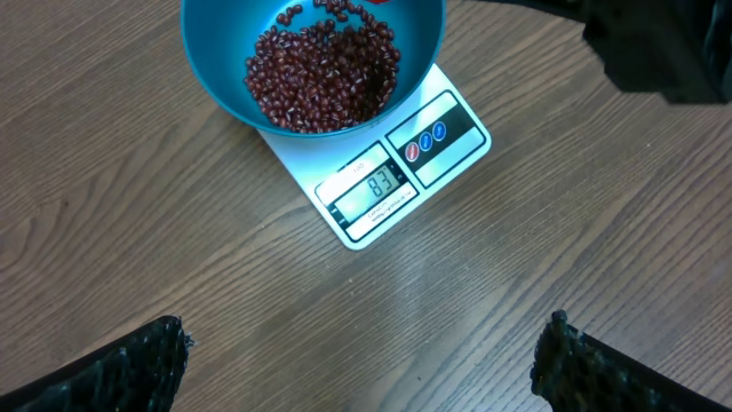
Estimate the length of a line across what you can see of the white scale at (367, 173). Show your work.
Physical span ≈ 15.2 cm
Edges: (305, 194), (452, 84)
Apparent span = sqrt((452 - 305)^2 + (194 - 84)^2) = 184 px
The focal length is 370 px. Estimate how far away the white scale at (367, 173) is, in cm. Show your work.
Depth = focal length * physical span / apparent span = 370 * 15.2 / 184 = 30.6 cm
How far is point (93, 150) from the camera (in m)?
0.327
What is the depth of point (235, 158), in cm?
32.5
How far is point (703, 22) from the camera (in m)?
0.079
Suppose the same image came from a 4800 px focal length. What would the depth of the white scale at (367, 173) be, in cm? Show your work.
Depth = focal length * physical span / apparent span = 4800 * 15.2 / 184 = 396.5 cm
